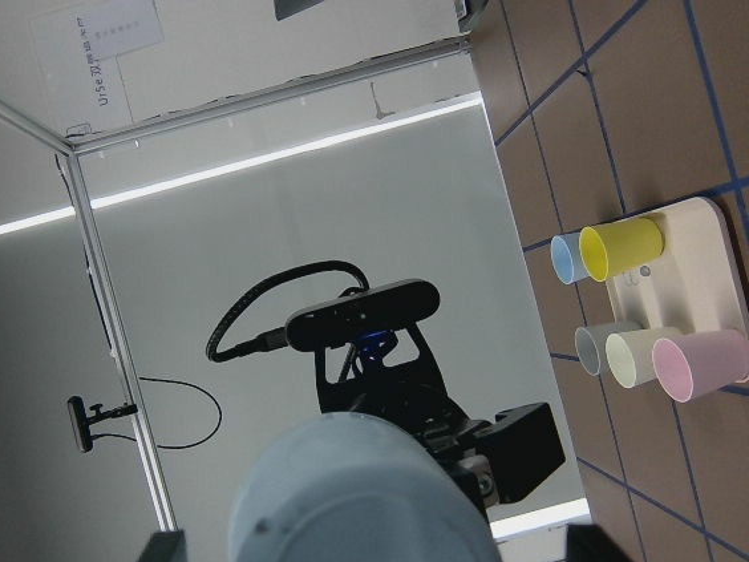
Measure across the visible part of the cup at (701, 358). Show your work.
Physical size ≈ 6.6 cm
Endpoints: (698, 334), (706, 392)
Size in pixels = √((706 − 698)² + (392 − 334)²) = 59 px
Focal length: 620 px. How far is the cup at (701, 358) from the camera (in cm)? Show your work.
Depth = focal length × physical size ÷ size in pixels = 620 × 6.6 ÷ 59 = 69.4 cm
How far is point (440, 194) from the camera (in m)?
2.404
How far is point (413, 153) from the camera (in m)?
2.396
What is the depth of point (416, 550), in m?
0.174
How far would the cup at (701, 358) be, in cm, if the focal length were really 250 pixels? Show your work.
Depth = focal length × physical size ÷ size in pixels = 250 × 6.6 ÷ 59 = 28.0 cm
